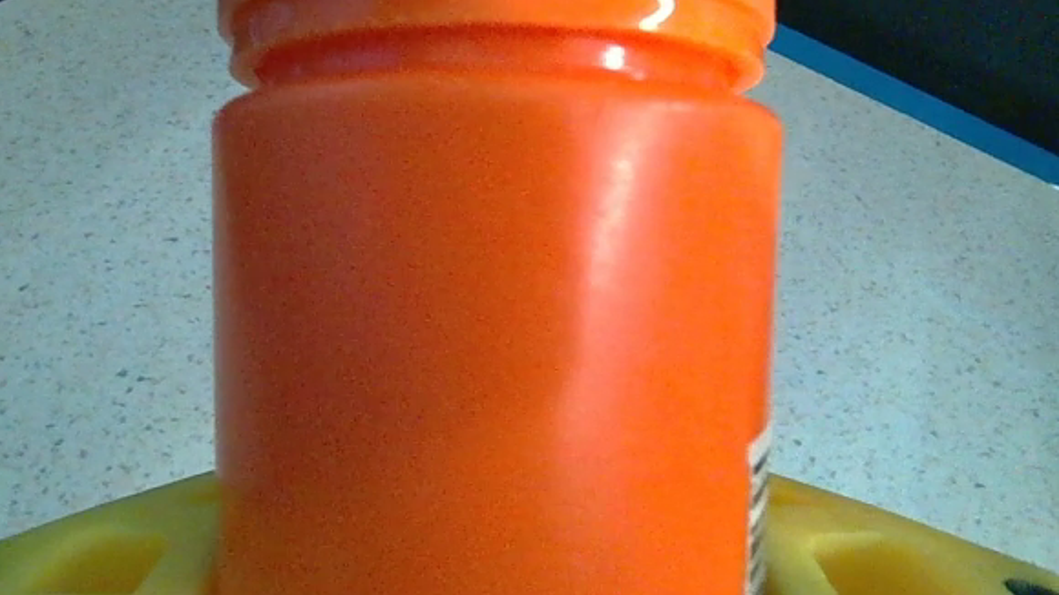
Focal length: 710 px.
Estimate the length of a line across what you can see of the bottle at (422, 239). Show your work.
Real span ≈ 4.4 cm
Edges: (215, 239), (776, 241)
Span in pixels = √((776 - 215)² + (241 - 239)²) = 561 px
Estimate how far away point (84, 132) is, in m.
0.404
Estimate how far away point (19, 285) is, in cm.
33.9
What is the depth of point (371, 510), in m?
0.047
